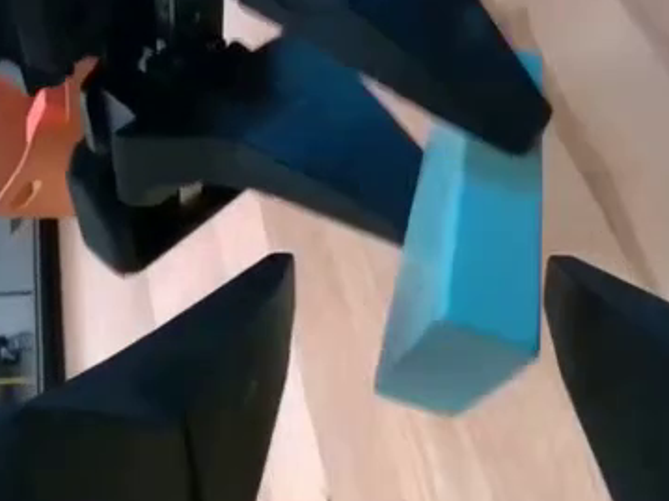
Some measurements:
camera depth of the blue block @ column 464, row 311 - 3 in
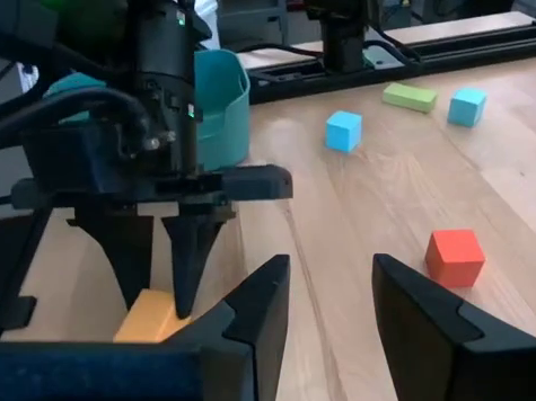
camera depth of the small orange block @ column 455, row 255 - 10 in
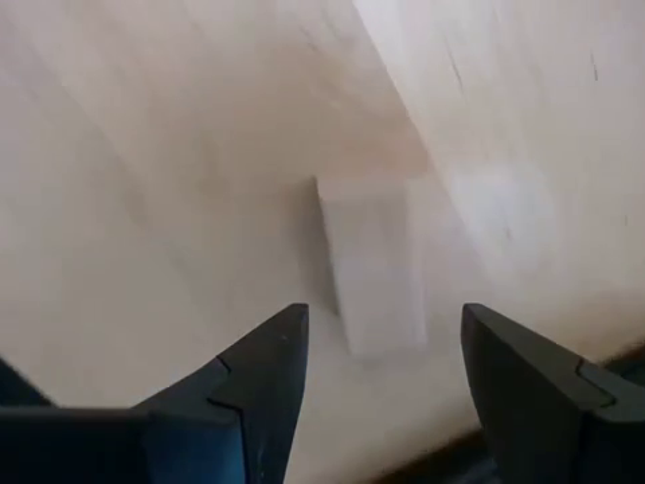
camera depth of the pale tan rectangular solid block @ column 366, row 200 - 6 in
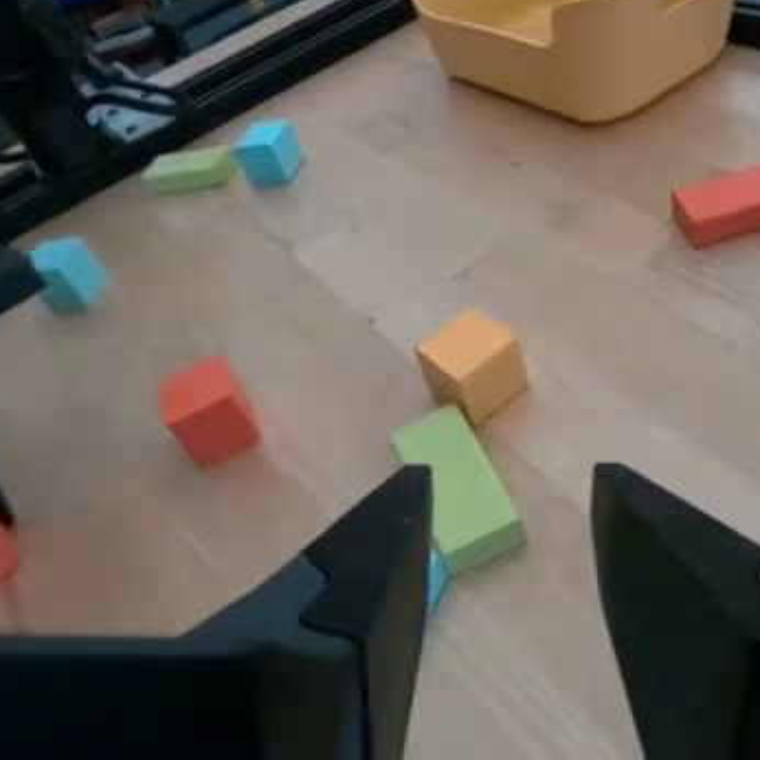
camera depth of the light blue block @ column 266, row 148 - 18 in
